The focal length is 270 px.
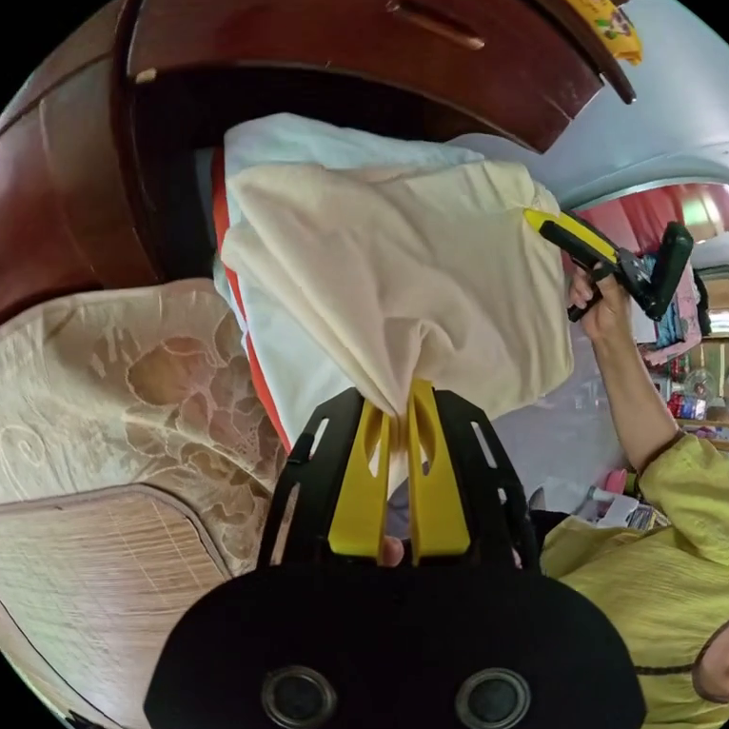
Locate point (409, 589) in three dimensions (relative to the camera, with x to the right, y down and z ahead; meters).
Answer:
(0.008, 0.046, 0.042)

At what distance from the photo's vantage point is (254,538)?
31.5cm

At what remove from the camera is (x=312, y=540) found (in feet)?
0.20

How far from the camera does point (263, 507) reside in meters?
0.34

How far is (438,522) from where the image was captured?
6.2cm

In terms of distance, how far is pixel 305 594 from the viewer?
1.70 inches

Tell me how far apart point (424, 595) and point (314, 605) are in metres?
0.02

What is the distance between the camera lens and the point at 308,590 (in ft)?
0.14

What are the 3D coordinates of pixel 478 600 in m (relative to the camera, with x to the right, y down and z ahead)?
(0.022, 0.048, 0.038)

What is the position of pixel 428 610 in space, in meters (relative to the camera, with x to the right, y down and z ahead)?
(0.011, 0.049, 0.038)

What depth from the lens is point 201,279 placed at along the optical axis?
0.28m

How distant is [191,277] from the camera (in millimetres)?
265

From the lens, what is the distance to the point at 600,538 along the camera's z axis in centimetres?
29.6
